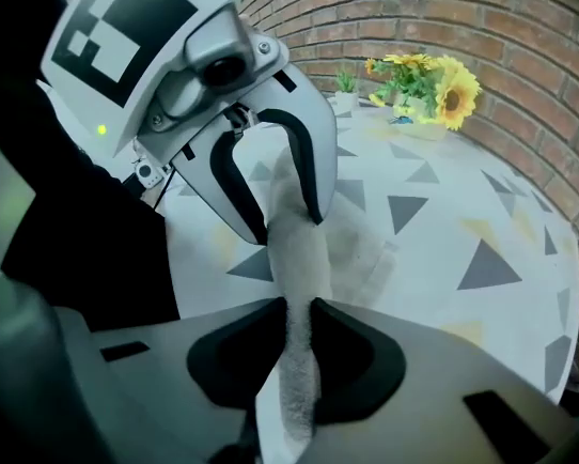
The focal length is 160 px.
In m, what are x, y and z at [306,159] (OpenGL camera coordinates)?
(0.011, 0.048, -0.101)

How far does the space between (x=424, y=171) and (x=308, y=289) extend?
24.8cm

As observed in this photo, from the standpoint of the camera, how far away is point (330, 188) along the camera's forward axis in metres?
0.113

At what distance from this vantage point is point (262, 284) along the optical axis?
0.528ft

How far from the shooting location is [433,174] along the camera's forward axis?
0.184m

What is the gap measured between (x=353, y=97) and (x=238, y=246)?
45.1cm

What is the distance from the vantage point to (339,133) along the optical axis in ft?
0.948

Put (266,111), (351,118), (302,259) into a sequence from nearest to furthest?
(266,111), (302,259), (351,118)

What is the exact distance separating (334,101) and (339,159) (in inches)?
13.74

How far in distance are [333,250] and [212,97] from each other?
158 mm

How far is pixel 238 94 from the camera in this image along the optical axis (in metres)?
0.070

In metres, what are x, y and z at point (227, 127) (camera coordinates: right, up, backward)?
(-0.038, 0.061, -0.082)

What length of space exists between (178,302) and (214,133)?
0.192m

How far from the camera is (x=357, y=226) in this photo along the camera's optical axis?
170 mm

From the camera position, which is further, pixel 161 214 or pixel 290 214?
pixel 161 214

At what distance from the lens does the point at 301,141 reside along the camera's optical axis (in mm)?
95

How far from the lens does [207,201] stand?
109 mm

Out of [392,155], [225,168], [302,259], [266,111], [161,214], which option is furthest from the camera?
[161,214]

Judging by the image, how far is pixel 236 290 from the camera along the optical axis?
0.164m

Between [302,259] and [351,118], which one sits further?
[351,118]

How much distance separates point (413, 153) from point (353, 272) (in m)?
0.245

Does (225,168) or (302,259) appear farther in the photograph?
(302,259)

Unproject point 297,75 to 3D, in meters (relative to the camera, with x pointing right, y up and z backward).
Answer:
(0.003, 0.090, -0.070)
